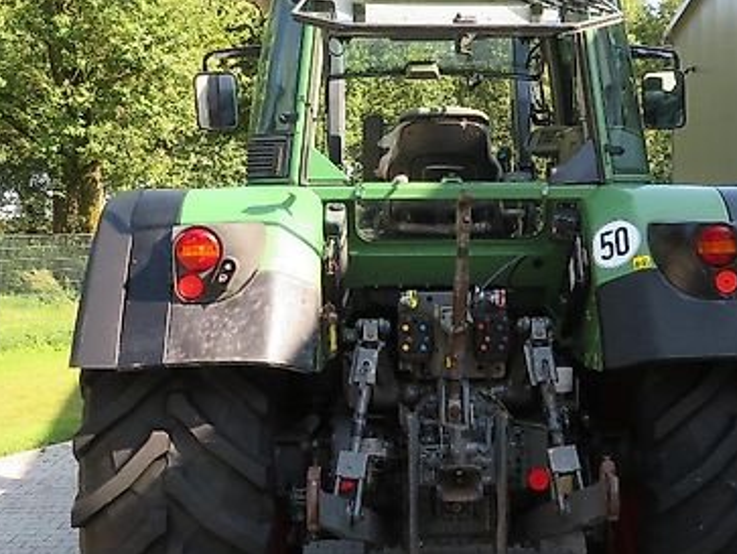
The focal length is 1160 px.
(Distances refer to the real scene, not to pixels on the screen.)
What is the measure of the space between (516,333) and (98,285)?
56.0 inches

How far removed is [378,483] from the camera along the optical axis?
3855mm

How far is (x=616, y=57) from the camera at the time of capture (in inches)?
174

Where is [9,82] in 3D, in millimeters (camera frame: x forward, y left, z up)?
(16242, 4938, 2696)

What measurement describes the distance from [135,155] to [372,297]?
516 inches

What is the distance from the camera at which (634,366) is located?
11.6 ft

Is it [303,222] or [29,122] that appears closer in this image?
[303,222]

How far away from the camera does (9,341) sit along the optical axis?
15.2 m

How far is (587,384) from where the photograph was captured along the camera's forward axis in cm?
418

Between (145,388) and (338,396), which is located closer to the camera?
(145,388)

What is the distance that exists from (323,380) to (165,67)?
1269 centimetres

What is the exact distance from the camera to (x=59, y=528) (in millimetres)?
6291

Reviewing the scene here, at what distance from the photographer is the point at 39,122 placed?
16.5 m

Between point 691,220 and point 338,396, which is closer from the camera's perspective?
point 691,220

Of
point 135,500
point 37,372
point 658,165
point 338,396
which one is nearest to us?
point 135,500

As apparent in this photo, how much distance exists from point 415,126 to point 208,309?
183 cm

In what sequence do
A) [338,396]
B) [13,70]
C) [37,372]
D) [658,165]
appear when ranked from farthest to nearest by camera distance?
[658,165]
[13,70]
[37,372]
[338,396]

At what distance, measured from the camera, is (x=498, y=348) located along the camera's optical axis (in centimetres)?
390

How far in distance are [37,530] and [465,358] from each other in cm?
334

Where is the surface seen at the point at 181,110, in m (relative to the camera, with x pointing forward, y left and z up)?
(17.03, 2.71, 2.44)

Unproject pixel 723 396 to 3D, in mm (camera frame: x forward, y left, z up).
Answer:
(3519, -1098, -370)

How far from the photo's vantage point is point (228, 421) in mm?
3579

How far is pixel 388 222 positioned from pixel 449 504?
107 centimetres
